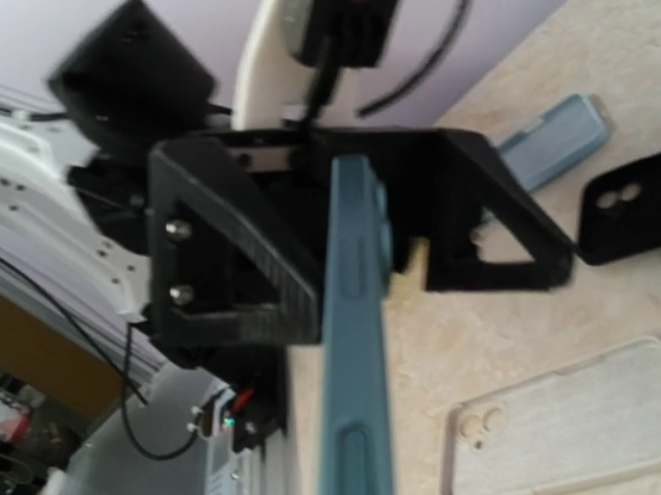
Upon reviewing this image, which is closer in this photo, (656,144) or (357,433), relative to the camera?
(357,433)

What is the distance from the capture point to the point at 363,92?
28.36 inches

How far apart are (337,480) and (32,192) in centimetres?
48.6

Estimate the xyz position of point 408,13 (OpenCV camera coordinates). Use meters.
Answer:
(0.090, -0.272, 0.678)

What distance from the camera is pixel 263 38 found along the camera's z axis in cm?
21.3

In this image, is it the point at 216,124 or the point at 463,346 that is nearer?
the point at 216,124

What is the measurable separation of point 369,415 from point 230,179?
107 millimetres

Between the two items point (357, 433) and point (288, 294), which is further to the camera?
point (288, 294)

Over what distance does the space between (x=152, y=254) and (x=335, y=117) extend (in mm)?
90

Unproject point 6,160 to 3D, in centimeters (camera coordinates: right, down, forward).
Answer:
(-21.5, -5.8, 37.5)

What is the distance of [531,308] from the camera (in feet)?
1.33

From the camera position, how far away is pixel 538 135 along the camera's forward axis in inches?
20.31

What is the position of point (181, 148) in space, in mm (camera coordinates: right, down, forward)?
(-45, -30, 179)

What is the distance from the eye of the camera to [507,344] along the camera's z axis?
40.1 centimetres

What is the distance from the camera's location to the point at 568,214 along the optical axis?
43.2 centimetres

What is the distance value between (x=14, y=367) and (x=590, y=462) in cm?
172.5

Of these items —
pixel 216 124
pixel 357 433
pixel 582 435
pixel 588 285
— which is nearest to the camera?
pixel 357 433

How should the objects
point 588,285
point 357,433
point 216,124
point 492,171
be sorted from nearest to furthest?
point 357,433 → point 492,171 → point 216,124 → point 588,285

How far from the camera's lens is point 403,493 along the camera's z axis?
1.271 feet

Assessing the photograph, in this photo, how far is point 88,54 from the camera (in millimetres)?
235

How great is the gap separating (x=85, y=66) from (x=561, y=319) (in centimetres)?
31.3

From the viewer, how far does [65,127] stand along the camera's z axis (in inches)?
14.04

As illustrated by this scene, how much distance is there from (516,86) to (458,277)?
44.1 cm
